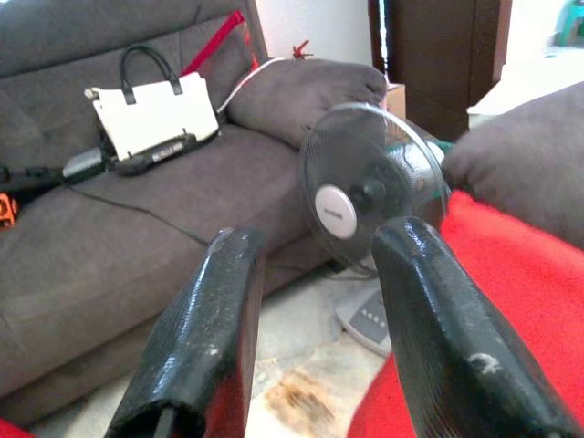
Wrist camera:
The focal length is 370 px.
> Which is nearer to the camera, would you say: the point at [491, 140] or the point at [559, 219]?
point at [559, 219]
> please estimate depth for the point at [537, 240]
Report lengths in centimetres. A rough figure will do. Just the number.
38
> How far is the point at [89, 130] from me, looking through this camera? Report lengths in centimetres. A rough figure will do. Just the number.
107
> Which is farther away in this picture, the point at [297, 143] or the point at [316, 187]?
point at [297, 143]
